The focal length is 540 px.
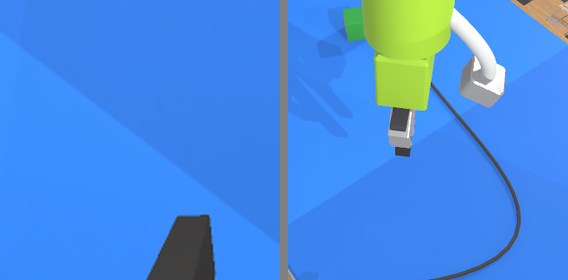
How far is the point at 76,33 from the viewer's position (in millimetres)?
208

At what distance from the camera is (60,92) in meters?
0.219

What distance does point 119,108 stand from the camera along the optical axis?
216 millimetres

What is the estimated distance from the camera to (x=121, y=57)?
208mm
